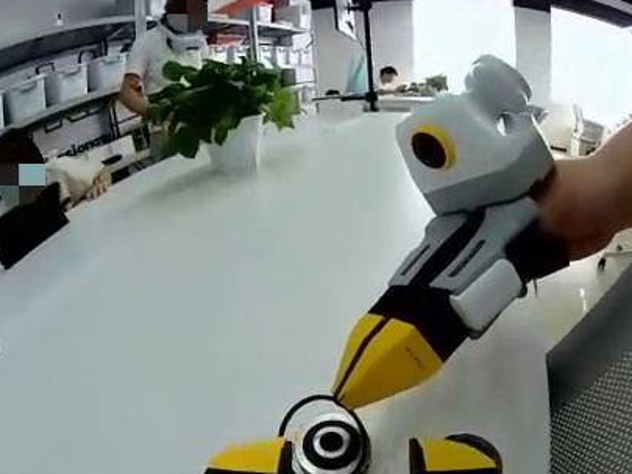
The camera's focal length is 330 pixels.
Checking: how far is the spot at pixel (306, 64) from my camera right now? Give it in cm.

395.9

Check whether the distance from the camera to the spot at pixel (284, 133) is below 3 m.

yep

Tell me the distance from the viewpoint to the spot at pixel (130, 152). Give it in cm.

218.2

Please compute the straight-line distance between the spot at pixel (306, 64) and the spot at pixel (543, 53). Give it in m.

3.426

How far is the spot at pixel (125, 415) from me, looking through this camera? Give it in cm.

19.5

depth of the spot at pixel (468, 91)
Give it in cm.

15.0

